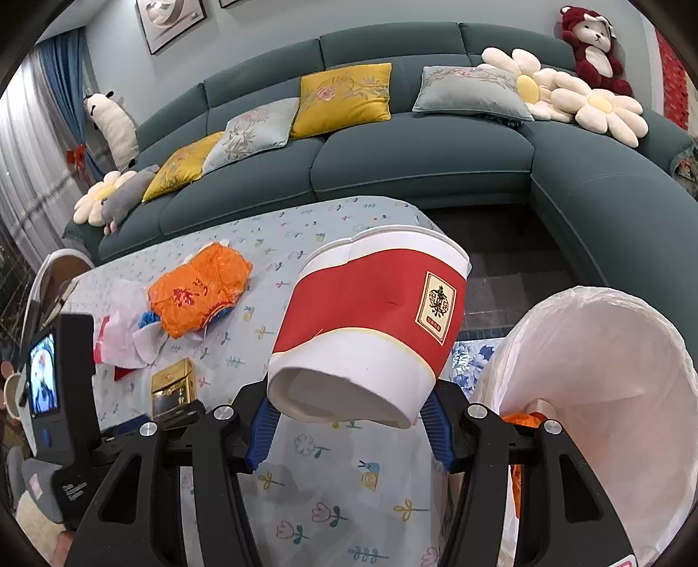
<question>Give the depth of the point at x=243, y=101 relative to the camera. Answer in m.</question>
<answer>Depth: 1.083 m.</answer>
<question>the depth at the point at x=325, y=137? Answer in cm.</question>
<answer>It's 93.3 cm away.</answer>
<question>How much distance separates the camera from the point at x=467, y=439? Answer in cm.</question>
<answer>6.9 cm.</answer>
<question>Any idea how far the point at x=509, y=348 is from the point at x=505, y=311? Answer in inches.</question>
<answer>It comes to 25.6 in.</answer>
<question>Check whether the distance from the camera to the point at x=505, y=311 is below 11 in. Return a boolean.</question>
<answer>False</answer>
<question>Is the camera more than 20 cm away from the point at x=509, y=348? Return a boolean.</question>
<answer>False</answer>
